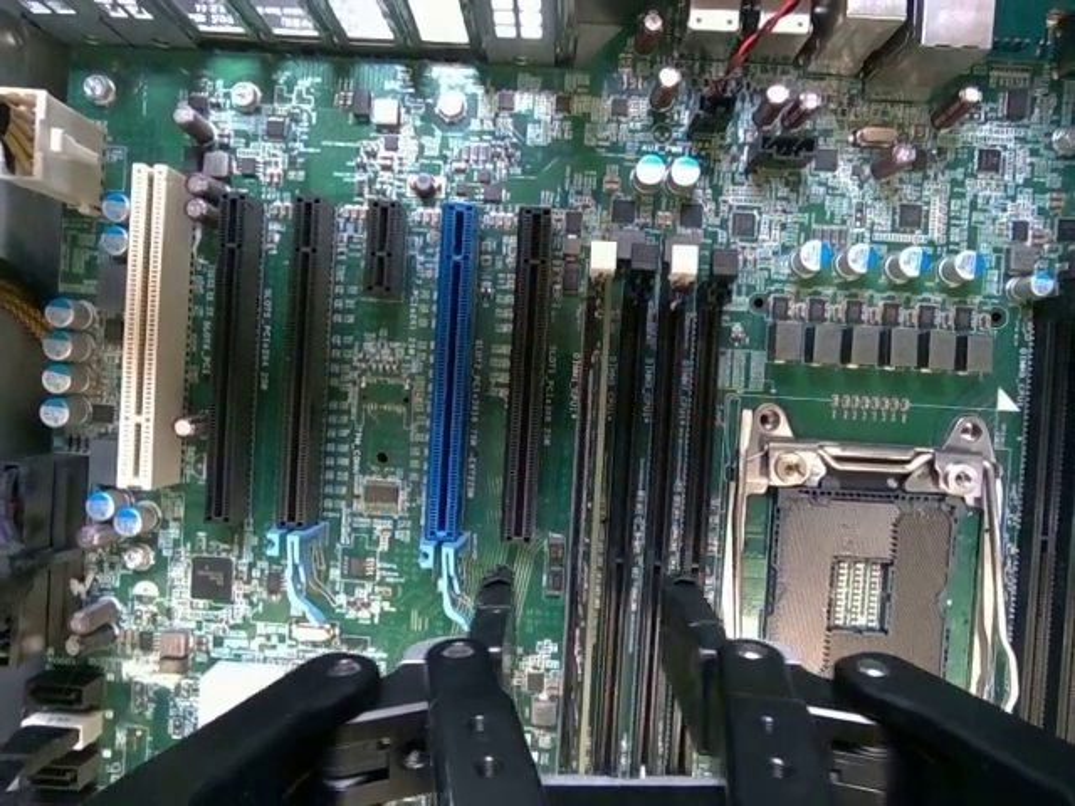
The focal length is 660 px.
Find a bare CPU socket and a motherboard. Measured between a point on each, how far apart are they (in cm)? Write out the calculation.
Bare CPU socket: pixel (864, 580), depth ≈ 18.1 cm
Motherboard: pixel (368, 554), depth ≈ 18.6 cm
Offset in the image plane ≈ 13.7 cm
Depth offset = 18.6 - 18.1 = 0.5 cm
Straight-line distance = sqrt(offset in the image plane^2 + depth offset^2) = sqrt(13.7^2 + 0.5^2) = 13.7 cm
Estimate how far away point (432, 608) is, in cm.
18.5
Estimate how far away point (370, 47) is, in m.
0.179
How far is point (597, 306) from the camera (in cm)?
17.8
